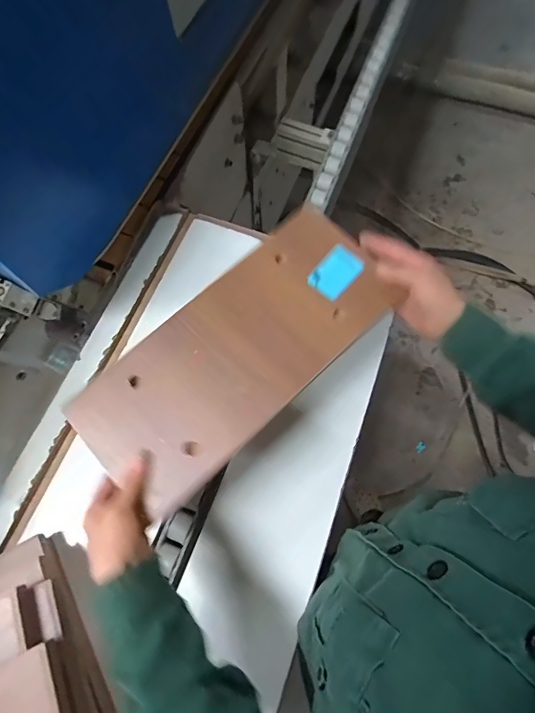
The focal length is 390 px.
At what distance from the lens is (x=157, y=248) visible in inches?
25.53

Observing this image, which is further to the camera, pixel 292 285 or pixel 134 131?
pixel 134 131

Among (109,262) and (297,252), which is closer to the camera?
(297,252)

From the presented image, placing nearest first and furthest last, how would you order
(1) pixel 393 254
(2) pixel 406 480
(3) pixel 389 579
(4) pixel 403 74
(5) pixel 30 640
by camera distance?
(3) pixel 389 579, (5) pixel 30 640, (1) pixel 393 254, (2) pixel 406 480, (4) pixel 403 74

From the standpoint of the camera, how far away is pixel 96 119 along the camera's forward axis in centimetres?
69.3

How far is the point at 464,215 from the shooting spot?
186.8 cm

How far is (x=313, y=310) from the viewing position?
44.4cm

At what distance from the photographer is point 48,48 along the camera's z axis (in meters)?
0.614

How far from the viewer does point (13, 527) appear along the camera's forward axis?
0.510 m

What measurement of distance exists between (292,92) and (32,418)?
1263 millimetres

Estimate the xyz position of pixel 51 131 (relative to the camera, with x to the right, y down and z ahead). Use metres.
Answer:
(-0.381, -0.396, 0.686)

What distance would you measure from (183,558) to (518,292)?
70.14 inches

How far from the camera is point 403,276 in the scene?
17.07 inches

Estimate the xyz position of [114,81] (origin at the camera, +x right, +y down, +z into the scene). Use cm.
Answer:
(-25.9, -46.4, 65.9)

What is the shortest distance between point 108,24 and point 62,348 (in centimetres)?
50.8

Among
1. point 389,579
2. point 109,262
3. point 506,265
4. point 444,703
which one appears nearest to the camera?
point 444,703

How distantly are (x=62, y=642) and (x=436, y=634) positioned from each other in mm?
338

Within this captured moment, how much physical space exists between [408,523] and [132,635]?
0.273 metres

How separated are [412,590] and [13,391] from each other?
632mm

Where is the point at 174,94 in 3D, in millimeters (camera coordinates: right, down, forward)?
(-162, -455, 676)

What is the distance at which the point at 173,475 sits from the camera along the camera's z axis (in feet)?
1.309

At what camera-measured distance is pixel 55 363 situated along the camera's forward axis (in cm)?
65.6

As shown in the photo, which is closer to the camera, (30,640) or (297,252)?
(30,640)
